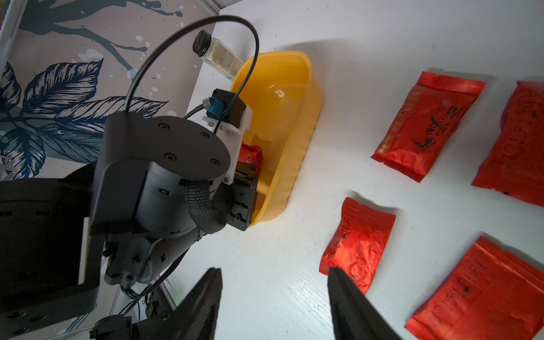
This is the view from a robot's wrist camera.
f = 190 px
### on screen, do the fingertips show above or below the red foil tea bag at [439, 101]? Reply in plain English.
In the picture, the fingertips are below the red foil tea bag at [439, 101].

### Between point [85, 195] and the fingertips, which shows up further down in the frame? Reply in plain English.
In the frame, the fingertips appear further down.

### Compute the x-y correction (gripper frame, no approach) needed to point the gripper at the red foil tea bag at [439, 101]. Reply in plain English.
To line the gripper up with the red foil tea bag at [439, 101] in its own frame, it should move 17.0 cm to the right and 5.8 cm up.

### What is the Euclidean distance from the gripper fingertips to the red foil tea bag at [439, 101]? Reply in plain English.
The straight-line distance between the gripper tips and the red foil tea bag at [439, 101] is 23.0 cm.

